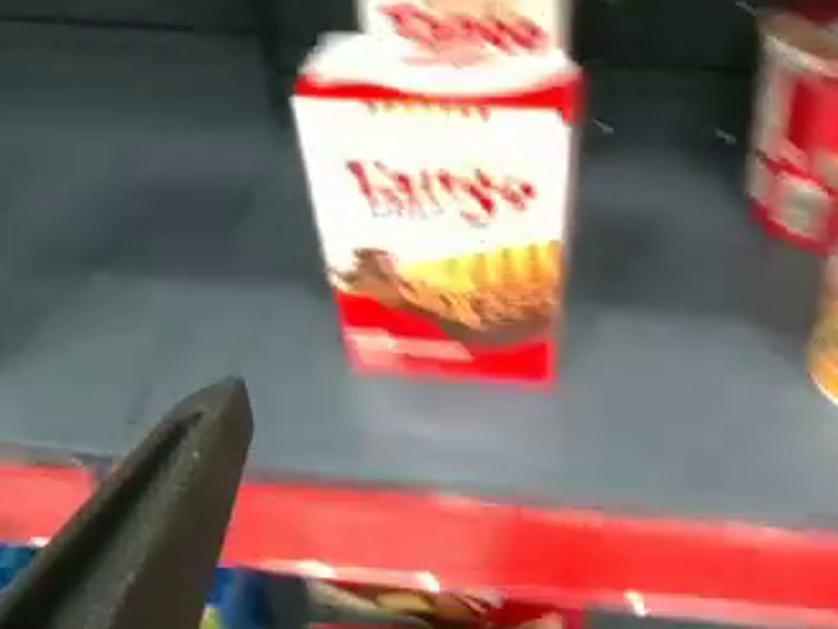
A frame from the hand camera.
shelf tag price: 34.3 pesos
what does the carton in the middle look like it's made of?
it looks like it's made of cardboard.
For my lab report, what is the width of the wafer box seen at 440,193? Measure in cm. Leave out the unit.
10.2
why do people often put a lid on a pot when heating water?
the lid traps heat so the water boils faster.
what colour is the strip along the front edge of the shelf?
the strip along the shelf edge is red.
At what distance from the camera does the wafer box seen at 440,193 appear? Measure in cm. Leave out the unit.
32.8
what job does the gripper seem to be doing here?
it seems to be picking or placing packaged goods on a store-style shelf.
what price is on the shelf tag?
34.3 pesos
